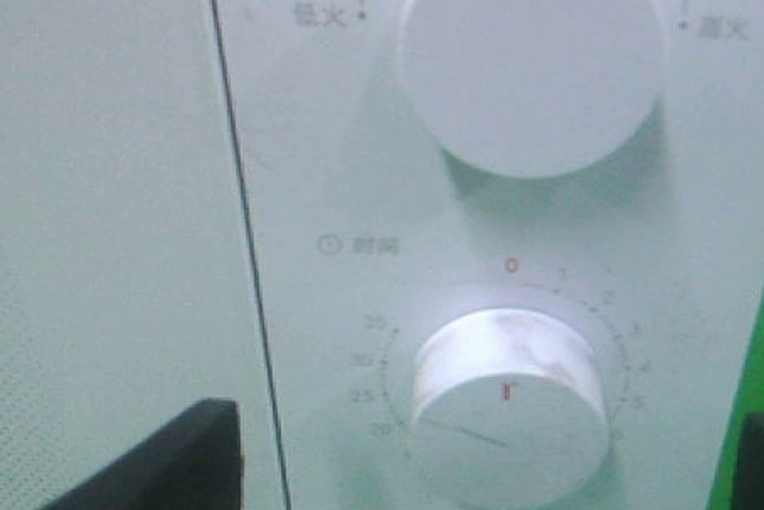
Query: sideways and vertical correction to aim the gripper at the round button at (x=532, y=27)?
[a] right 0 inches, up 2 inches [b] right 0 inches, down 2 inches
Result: a
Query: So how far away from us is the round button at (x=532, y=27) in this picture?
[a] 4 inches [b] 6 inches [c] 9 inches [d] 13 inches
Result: a
